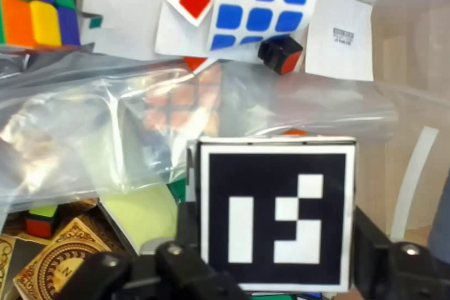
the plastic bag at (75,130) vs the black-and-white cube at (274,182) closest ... black-and-white cube
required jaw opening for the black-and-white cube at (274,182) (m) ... 0.055
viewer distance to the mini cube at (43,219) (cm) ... 25.8
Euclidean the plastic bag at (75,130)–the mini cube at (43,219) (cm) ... 6.0
